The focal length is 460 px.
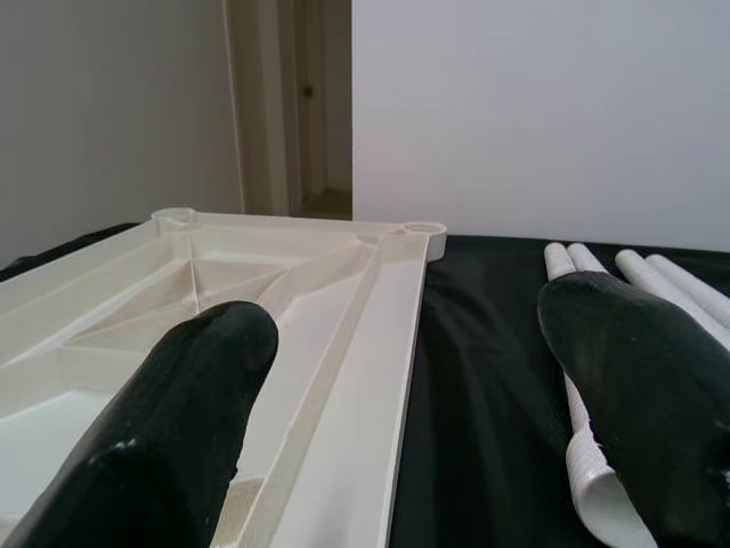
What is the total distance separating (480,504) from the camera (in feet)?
0.777

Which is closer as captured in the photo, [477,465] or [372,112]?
[477,465]

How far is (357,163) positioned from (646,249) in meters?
0.400

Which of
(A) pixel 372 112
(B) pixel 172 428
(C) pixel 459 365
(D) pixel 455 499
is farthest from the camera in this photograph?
(A) pixel 372 112

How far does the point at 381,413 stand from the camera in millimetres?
292

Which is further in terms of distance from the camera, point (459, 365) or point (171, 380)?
point (459, 365)

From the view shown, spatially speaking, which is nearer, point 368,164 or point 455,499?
point 455,499

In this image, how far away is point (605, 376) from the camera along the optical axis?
7.7 centimetres

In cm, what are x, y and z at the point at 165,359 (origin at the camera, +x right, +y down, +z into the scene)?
(-3.0, 1.4, 7.0)

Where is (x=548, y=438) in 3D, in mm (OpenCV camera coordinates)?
(112, 104, 282)

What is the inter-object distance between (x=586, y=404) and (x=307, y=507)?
17.7 cm

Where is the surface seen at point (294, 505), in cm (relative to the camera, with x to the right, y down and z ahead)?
(-3.4, 11.5, 22.3)

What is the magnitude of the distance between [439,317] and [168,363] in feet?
1.218

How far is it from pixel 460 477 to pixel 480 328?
173 millimetres

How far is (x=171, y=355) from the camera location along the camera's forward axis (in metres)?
0.071

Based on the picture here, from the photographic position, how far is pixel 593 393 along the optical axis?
0.268 feet

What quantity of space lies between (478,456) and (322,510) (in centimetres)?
10.0

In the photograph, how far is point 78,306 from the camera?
0.383 meters

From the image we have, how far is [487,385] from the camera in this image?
13.13 inches

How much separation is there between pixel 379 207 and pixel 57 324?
1.333ft

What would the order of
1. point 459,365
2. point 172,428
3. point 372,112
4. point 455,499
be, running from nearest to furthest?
point 172,428
point 455,499
point 459,365
point 372,112

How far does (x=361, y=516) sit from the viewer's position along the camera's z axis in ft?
0.715

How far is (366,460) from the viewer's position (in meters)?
0.254
